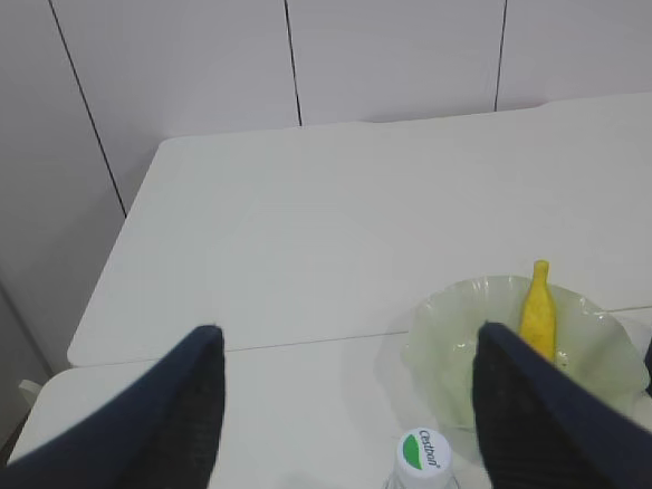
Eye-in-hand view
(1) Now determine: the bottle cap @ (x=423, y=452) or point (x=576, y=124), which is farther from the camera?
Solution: Point (x=576, y=124).
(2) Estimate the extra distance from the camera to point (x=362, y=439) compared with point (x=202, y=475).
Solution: Roughly 42 centimetres.
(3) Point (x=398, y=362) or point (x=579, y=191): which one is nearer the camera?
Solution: Point (x=398, y=362).
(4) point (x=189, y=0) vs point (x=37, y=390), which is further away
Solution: Point (x=37, y=390).
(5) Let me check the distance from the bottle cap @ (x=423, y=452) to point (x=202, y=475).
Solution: Roughly 23 centimetres.
